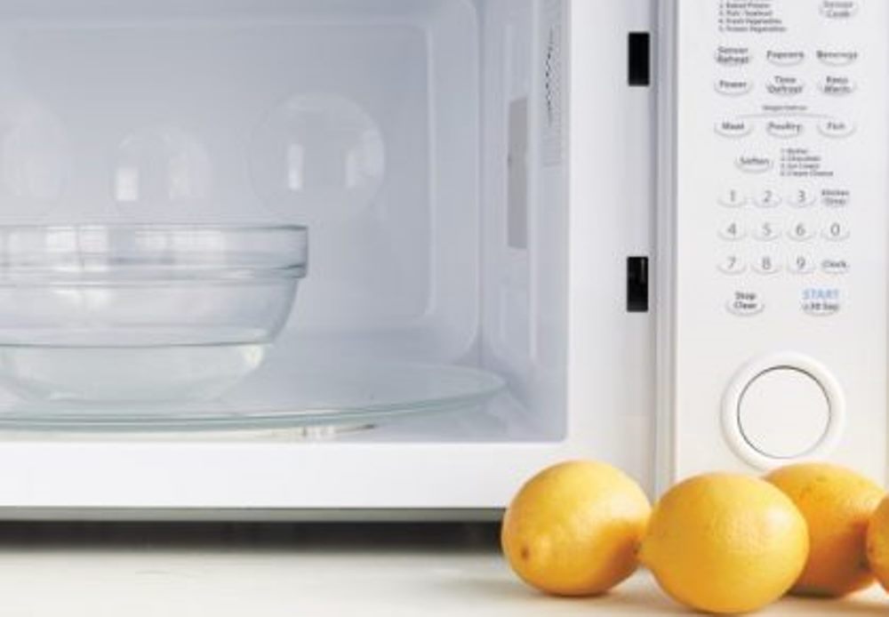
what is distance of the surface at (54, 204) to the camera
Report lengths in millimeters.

1875

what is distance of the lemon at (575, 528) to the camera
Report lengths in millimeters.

1445

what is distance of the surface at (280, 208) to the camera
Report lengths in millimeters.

1889

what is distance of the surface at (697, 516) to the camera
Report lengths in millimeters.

1410

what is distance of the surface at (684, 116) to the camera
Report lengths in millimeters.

1534

